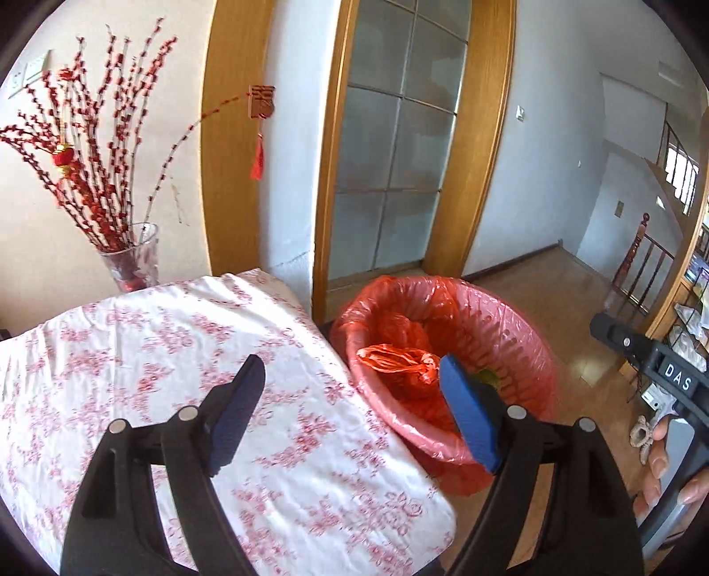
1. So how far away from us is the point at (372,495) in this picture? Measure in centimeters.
about 16.5 centimeters
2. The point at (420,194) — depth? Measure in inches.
about 58.5 inches
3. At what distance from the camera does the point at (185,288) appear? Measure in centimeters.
about 30.4 centimeters
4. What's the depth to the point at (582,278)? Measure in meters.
about 2.323 meters
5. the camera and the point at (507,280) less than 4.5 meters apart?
yes
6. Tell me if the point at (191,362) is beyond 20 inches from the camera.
no
